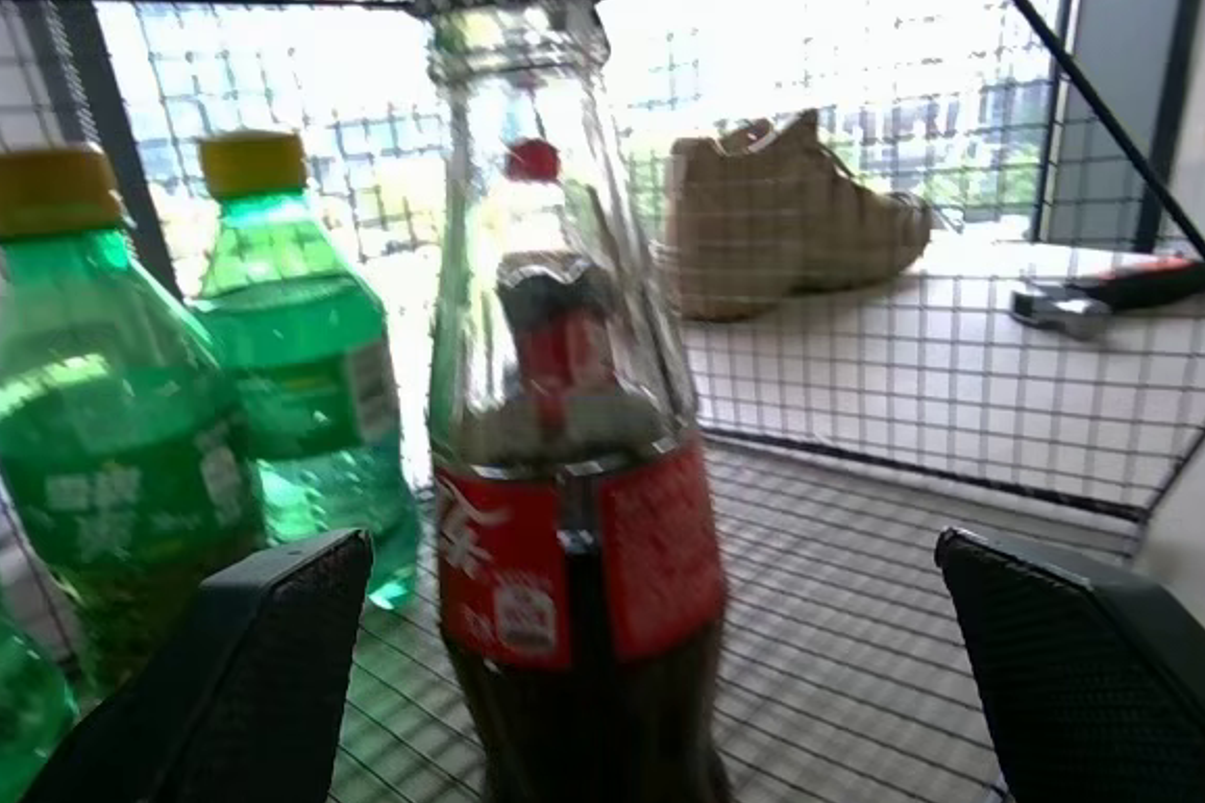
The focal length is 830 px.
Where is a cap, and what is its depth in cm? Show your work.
Position in the image: (61, 188)
Edge pixels: (38, 150), (48, 235)
Apparent size = sqrt((48 - 38)^2 + (235 - 150)^2) = 86 px
Actual size ≈ 1.8 cm
Distance from the camera = focal length * actual size / apparent size = 830 * 1.8 / 86 = 17.4 cm
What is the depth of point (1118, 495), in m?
0.324
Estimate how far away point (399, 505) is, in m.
0.277
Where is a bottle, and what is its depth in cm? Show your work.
Position in the image: (297, 328)
Edge pixels: (230, 133), (389, 606)
Apparent size = sqrt((389 - 230)^2 + (606 - 133)^2) = 499 px
Actual size ≈ 15.3 cm
Distance from the camera = focal length * actual size / apparent size = 830 * 15.3 / 499 = 25.4 cm
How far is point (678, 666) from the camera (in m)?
0.147
